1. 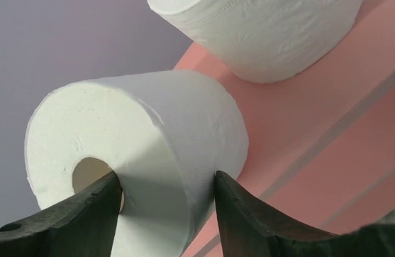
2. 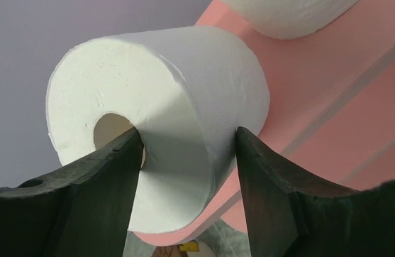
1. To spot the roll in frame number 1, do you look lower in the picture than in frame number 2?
Yes.
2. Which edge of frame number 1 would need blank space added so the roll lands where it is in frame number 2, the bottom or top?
Bottom.
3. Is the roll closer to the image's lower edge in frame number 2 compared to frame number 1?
No.
